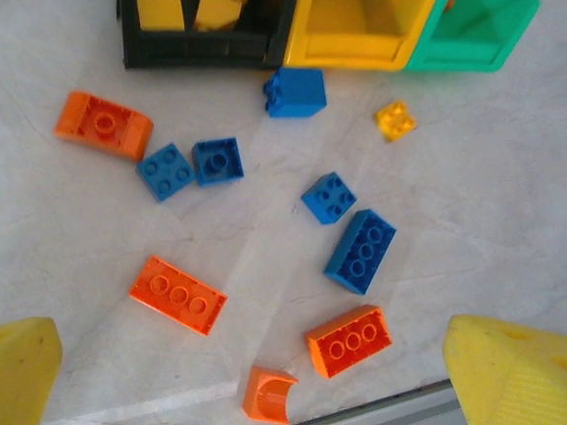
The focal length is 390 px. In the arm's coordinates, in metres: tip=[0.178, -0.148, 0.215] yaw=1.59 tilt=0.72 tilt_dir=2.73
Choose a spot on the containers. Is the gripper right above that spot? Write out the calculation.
Containers: at (347, 51)
Spot straight below the gripper: (155, 290)
Error right in the picture ≈ 0.142 m
Error up in the picture ≈ 0.188 m
Picture right, in the arm's axes = (cos(yaw), sin(yaw)) = (cos(1.59), sin(1.59)) = (-0.019, 1.000)
Picture up, in the arm's axes = (-sin(yaw), cos(yaw)) = (-1.000, -0.019)
Move = error right · picture right + error up · picture up = 0.142 · (-0.019, 1.000) + 0.188 · (-1.000, -0.019) = (-0.191, 0.138) m
Target = tip + move = (0.178, -0.148) + (-0.191, 0.138) = (-0.013, -0.010) m
Distance to move = √((-0.191)² + 0.138²) = 0.236 m
Lined up (within 0.02 m)? 0.236 ≥ 0.02, so no
